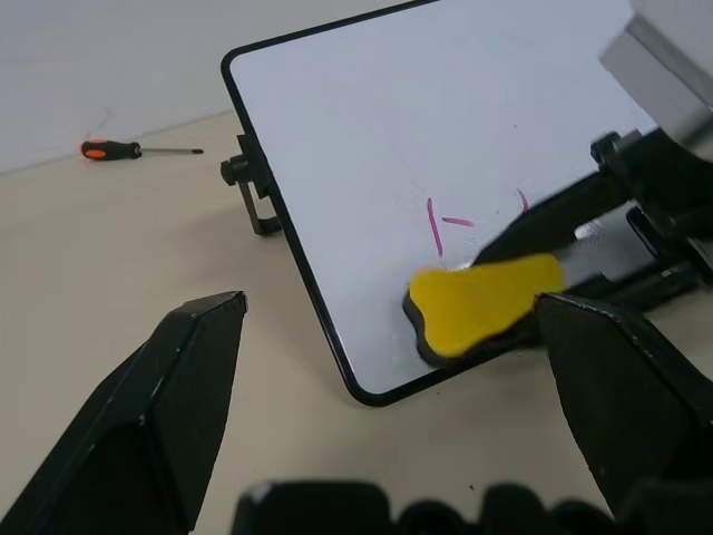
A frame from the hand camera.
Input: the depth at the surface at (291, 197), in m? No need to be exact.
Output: It's roughly 0.22 metres from the lens.
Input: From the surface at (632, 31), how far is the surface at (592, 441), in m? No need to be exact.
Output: Around 0.10 metres.
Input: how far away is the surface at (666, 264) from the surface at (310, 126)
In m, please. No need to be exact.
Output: I'd say 0.18 metres.
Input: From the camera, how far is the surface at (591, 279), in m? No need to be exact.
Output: It's about 0.16 metres away.
